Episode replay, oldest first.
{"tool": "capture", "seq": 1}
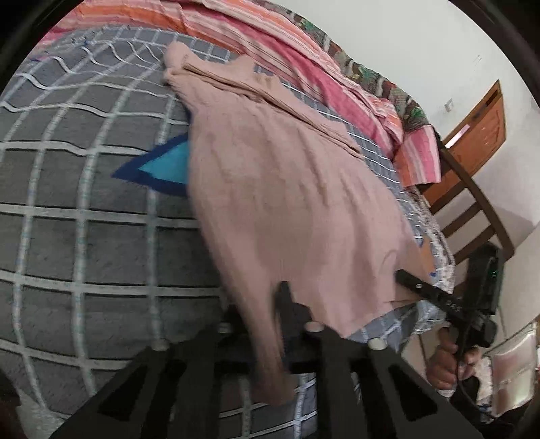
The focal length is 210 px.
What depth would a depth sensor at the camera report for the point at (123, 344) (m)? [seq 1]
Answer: 0.067 m
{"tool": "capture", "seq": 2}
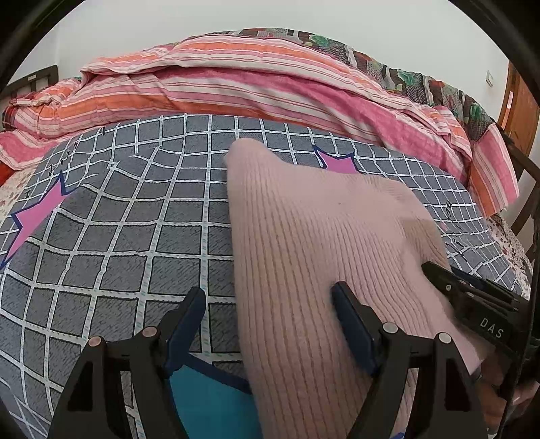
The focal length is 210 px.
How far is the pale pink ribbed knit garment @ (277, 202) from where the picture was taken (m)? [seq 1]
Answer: 0.132 m
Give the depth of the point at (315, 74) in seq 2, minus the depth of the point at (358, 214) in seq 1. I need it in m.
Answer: 0.106 m
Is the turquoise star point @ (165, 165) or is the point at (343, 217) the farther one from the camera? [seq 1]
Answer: The point at (343, 217)
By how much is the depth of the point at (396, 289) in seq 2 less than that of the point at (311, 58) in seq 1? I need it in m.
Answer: 0.271 m
